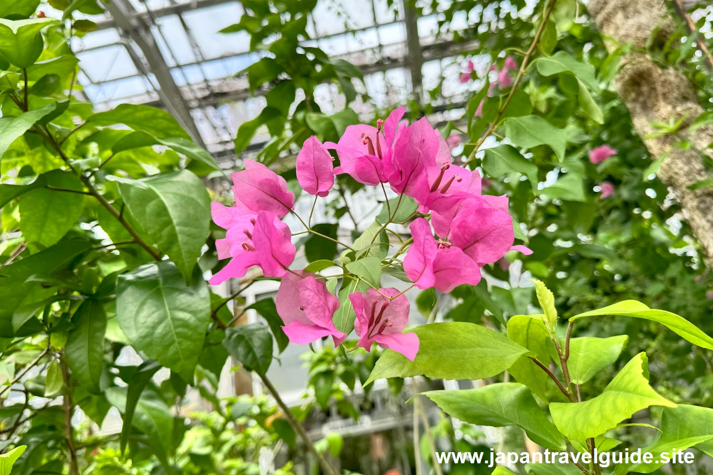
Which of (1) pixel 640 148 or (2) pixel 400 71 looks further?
(2) pixel 400 71

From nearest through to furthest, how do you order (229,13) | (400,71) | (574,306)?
(574,306) → (229,13) → (400,71)

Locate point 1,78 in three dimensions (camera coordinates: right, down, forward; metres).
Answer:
(-0.40, -0.18, 0.51)

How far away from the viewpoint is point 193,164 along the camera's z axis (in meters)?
0.67

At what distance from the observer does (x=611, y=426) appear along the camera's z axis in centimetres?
25

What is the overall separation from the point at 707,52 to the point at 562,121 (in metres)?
0.32

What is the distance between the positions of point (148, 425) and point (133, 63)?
15.7 ft

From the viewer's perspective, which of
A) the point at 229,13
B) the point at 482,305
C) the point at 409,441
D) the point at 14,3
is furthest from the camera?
the point at 229,13

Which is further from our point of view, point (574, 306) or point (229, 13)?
point (229, 13)

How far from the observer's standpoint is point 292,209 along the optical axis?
13.4 inches

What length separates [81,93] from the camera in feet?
15.4

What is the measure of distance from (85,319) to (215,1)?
414 centimetres

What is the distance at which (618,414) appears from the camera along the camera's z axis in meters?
0.25

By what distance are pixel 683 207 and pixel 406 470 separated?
2.90 meters

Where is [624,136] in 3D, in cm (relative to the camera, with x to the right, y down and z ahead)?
(83, -31, 138)

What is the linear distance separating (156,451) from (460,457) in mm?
454

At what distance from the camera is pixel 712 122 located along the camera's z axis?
74 centimetres

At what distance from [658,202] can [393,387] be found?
2.98 feet

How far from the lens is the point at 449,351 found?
0.31 metres

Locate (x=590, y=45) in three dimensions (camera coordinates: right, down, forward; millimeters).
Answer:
(1065, -875, 2033)

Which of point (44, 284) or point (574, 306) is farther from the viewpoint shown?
point (574, 306)

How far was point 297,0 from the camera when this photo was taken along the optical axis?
34.5 inches

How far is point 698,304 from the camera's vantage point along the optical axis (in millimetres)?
1057
